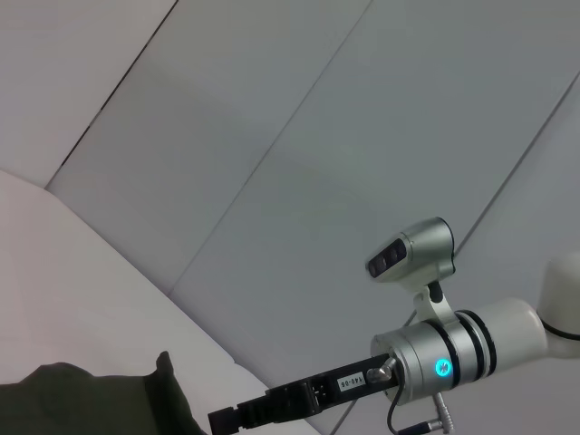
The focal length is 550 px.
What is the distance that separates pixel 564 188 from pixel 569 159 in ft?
0.15

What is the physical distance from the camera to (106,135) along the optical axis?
114.7cm

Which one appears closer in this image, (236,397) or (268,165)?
(236,397)

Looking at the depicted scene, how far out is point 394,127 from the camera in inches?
37.18

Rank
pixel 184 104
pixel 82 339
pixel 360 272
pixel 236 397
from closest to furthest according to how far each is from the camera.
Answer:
pixel 82 339 < pixel 236 397 < pixel 360 272 < pixel 184 104

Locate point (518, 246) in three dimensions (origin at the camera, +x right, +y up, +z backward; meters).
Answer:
(0.351, -0.038, -0.832)

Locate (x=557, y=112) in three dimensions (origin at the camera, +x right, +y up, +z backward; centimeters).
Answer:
(42.4, 16.8, -86.3)

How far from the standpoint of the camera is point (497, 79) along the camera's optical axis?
0.90 m

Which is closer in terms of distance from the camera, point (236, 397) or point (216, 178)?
point (236, 397)

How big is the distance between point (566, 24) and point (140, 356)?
81.0 cm

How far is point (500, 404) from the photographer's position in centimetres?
79.0

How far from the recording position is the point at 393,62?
971 mm

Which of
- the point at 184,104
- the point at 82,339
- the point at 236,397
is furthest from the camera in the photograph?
the point at 184,104

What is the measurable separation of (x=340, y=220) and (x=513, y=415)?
0.39 metres

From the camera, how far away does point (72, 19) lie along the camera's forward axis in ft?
3.35

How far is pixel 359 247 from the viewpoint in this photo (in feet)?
3.00

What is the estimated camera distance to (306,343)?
2.975 ft

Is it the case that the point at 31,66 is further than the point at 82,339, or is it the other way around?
the point at 31,66

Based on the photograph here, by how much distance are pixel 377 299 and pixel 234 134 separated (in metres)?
0.41

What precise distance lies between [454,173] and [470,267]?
15.5cm

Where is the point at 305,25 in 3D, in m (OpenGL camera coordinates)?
(0.041, 0.369, -1.047)

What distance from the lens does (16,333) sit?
0.52 metres

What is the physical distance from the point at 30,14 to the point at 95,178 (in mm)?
325
